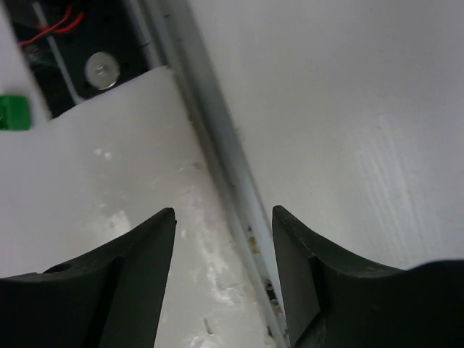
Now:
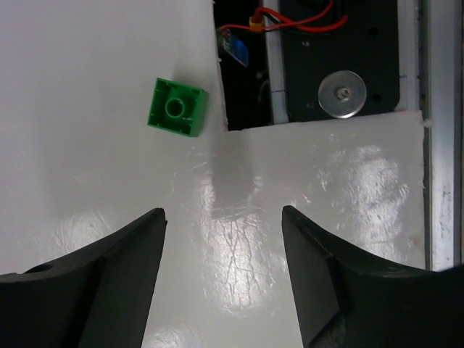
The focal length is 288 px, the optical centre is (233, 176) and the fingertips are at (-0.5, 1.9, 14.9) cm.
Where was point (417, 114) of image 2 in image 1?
[163, 68]
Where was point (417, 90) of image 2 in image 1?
[156, 51]
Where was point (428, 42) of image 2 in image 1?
[152, 16]
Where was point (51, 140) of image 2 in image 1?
out of view
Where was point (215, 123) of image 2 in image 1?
[40, 117]
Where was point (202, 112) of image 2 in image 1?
[27, 111]
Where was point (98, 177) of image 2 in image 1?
out of view
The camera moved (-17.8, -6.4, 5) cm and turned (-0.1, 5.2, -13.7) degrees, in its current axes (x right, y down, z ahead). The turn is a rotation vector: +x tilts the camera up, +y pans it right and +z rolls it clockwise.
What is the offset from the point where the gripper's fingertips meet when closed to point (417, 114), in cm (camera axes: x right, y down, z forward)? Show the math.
In image 1: (163, 68)
Lens distortion: small
Without the rotation = (163, 68) rotated by (0.1, -5.2, 13.7) degrees = (163, 48)
Parallax in x = 163 - 417 = -254 px
Pixels from centre = 163 - 233 = -70 px
Depth = (focal length * move right - pixels from centre * move ahead) / parallax = (288 * (-17.8) - (-70) * 5) / (-254) = (-5126.4 - (-350)) / (-254) = -4776.4 / (-254) = 18.8 cm
Right of the camera ~ 12.2 cm
Down from the camera ~ -4.1 cm
From the fingertips = (right, down, depth) - fingertips = (12.2, -4.1, 18.8) - (-0.5, 1.9, 14.9) = (12.7, -6.0, 3.9) cm
Would the fingertips close on that exact spot? no
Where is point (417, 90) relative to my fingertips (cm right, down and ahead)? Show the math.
In image 1: (156, 51)
Lens distortion: small
Without the rotation = (156, 51) rotated by (0.1, -5.2, 13.7) degrees = (161, 29)
Parallax in x = 161 - 417 = -256 px
Pixels from centre = 161 - 233 = -72 px
Depth = (focal length * move right - pixels from centre * move ahead) / parallax = (288 * (-17.8) - (-72) * 5) / (-256) = (-5126.4 - (-360)) / (-256) = -4766.4 / (-256) = 18.6 cm
Right of the camera ~ 12.1 cm
Down from the camera ~ -5.6 cm
From the fingertips = (right, down, depth) - fingertips = (12.1, -5.6, 18.6) - (-0.5, 1.9, 14.9) = (12.6, -7.5, 3.7) cm
Would the fingertips close on that exact spot? no
